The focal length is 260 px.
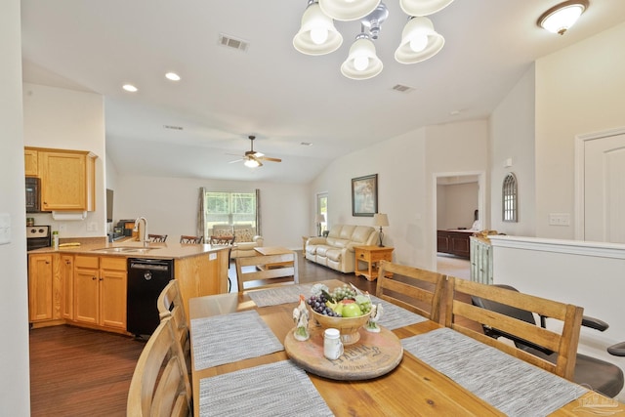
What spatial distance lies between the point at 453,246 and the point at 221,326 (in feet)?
24.9

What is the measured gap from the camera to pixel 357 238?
5.91 meters

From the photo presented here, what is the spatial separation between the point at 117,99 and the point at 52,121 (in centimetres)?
83

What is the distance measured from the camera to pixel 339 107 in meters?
4.02

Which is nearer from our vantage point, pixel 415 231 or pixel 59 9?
pixel 59 9

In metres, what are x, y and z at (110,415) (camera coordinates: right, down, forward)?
(-1.33, 1.37, 1.74)

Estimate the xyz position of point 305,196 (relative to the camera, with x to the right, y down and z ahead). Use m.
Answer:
(-0.26, -0.42, 9.45)

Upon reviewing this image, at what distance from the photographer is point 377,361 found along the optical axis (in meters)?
0.91

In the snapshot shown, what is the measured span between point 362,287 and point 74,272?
3942 mm

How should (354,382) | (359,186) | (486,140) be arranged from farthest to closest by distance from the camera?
(359,186) → (486,140) → (354,382)

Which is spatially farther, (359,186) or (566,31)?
(359,186)

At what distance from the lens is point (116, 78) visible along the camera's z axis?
10.5 ft

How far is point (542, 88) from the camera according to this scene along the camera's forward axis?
288 centimetres

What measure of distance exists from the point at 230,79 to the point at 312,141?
2.98 meters

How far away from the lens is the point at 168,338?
85cm

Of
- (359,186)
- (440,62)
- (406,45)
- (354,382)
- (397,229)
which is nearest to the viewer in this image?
(354,382)

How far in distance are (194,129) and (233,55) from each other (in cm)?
287

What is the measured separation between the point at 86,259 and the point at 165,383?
2.98m

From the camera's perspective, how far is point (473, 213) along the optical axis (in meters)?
8.05

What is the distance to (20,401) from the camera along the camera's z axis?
1.34 metres

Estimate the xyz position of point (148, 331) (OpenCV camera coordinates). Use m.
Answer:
(-1.64, 1.23, 2.64)

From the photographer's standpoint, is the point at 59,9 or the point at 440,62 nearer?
the point at 59,9

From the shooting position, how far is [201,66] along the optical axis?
2871 millimetres
